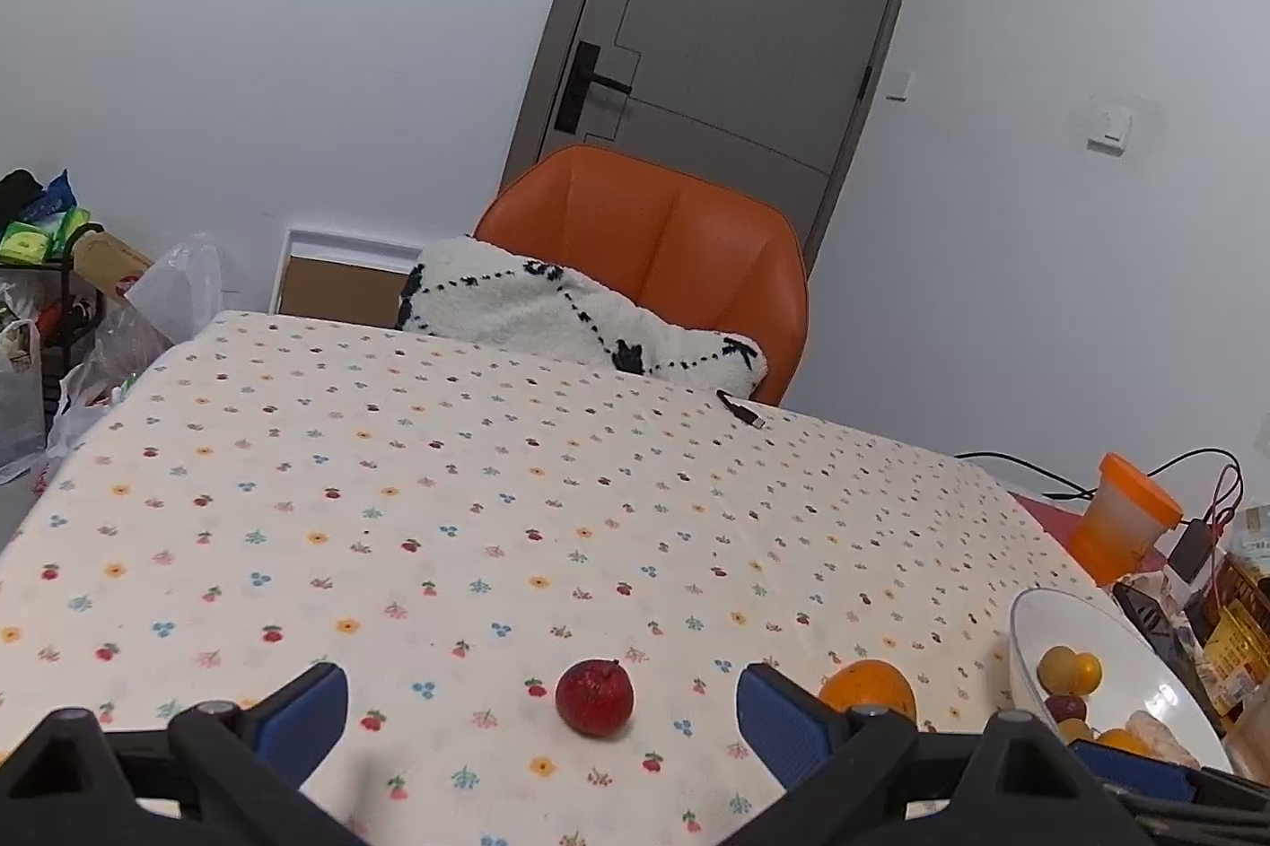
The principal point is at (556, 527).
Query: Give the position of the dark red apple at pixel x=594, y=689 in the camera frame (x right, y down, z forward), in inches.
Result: (0.6, 2.2, 8.1)
